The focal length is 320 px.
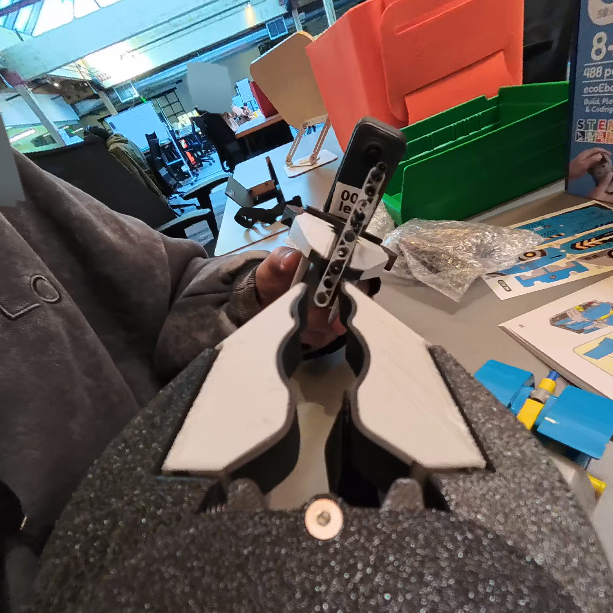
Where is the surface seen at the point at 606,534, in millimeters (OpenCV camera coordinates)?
(149, 114, 143)

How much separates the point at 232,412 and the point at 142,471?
2.0 centimetres

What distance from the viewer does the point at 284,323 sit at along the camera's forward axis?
105mm

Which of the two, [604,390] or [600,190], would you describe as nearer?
[604,390]

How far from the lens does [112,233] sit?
0.340 m

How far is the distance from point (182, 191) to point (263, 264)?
4.780 meters

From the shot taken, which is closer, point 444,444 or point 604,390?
point 444,444

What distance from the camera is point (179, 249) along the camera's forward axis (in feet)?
1.350

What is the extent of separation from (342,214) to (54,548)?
283 mm

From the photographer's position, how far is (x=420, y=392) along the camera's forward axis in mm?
77

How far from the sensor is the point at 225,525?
5.1 centimetres

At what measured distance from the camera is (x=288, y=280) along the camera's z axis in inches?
10.48

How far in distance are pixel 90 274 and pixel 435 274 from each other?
33.8 centimetres

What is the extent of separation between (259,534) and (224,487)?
0.016 metres

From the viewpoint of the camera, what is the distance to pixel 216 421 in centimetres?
7.3

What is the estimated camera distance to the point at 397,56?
49.6 centimetres

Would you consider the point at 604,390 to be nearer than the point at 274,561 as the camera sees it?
No

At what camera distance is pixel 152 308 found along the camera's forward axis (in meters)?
0.352

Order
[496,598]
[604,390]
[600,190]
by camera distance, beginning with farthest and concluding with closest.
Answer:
[600,190] → [604,390] → [496,598]

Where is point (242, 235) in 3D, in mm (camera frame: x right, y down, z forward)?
(-139, -157, 718)

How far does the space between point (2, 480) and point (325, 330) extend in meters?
0.211

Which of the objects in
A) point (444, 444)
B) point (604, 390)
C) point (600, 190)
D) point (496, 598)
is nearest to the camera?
point (496, 598)

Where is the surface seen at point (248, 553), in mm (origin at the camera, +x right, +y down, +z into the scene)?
(-9, 37, 47)
